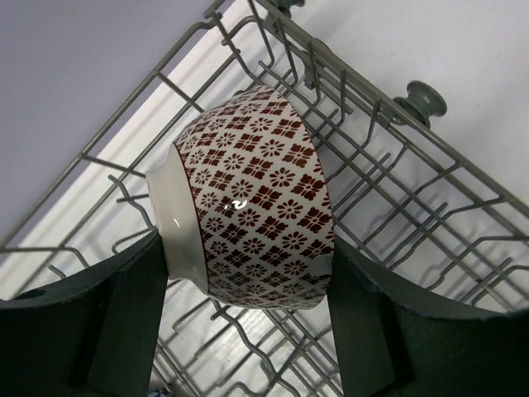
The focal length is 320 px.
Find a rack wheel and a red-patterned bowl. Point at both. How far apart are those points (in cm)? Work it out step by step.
Rack wheel: at (421, 99), depth ~ 19.5 cm
Red-patterned bowl: at (248, 198), depth ~ 11.2 cm
Difference in the image plane ~ 11.8 cm
Depth difference = 19.5 - 11.2 = 8.3 cm
Distance = sqrt(difference in the image plane**2 + depth difference**2) = sqrt(11.8**2 + 8.3**2) = 14.4 cm
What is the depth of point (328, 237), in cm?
11.5
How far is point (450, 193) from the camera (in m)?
0.263
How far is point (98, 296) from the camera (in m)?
0.079
